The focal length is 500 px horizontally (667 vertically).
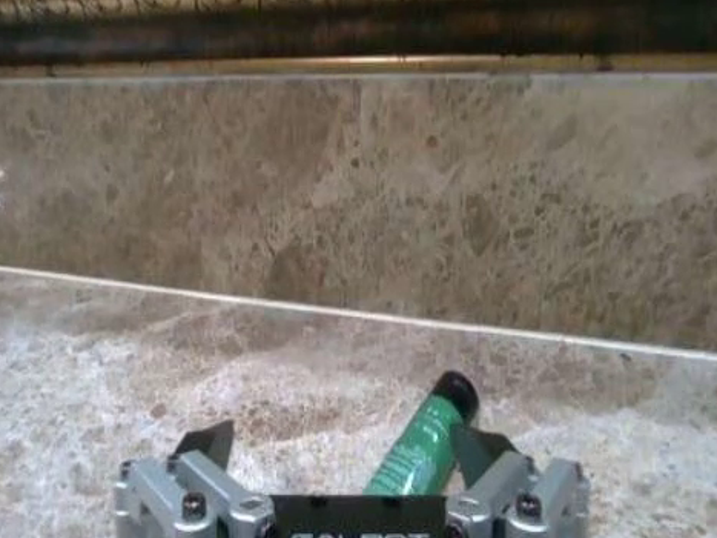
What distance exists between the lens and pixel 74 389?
30.5cm

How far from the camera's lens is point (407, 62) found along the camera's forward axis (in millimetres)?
284

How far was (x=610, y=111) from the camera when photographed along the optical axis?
10.60 inches

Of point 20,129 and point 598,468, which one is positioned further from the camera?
point 20,129

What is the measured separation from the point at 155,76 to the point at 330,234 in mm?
139

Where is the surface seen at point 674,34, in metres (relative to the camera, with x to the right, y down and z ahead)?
(0.151, -0.084, 0.252)

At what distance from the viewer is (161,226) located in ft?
1.17

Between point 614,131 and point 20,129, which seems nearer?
point 614,131

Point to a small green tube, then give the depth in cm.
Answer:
[419,449], 24.3 cm

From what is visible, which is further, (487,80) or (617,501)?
(487,80)

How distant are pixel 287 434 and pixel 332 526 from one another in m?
0.15

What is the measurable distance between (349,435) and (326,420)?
0.02 meters

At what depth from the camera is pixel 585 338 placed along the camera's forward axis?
31.3 cm

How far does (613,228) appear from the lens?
28.8cm

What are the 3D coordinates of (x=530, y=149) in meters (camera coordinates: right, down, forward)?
(0.094, -0.049, 0.284)

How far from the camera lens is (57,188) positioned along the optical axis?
36.6 cm

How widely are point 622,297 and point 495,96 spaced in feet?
0.38

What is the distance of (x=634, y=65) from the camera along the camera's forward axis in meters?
0.26
